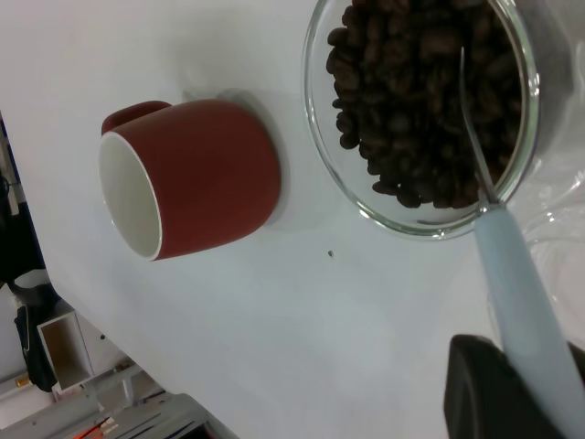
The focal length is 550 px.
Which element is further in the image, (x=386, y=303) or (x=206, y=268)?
(x=206, y=268)

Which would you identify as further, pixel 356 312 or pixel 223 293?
pixel 223 293

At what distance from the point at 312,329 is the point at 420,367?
91mm

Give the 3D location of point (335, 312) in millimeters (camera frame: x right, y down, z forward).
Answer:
(30, 56, 359)

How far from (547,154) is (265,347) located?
28.3cm

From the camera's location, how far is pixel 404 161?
0.632 ft

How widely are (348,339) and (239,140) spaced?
0.472ft

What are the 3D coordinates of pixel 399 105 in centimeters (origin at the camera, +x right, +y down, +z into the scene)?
(3.7, -4.0, 18.6)

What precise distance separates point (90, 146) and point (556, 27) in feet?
1.63

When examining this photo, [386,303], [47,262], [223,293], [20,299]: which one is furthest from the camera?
[20,299]

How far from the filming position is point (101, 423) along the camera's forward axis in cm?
161.9

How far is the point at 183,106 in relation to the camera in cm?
34.0

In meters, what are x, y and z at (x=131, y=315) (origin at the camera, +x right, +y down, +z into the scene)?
(-0.190, 0.108, 0.675)

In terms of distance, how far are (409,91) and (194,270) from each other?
35.2cm

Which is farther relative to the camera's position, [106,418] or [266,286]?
[106,418]

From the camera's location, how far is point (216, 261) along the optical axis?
0.46m

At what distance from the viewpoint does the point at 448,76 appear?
170 mm

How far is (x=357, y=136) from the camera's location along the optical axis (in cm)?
20.6

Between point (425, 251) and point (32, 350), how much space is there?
3.35 metres

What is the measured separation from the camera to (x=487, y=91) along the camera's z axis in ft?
0.54

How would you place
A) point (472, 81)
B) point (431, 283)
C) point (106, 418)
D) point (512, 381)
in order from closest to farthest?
1. point (512, 381)
2. point (472, 81)
3. point (431, 283)
4. point (106, 418)

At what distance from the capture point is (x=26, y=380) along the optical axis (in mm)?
3462

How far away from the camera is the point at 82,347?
3247 millimetres
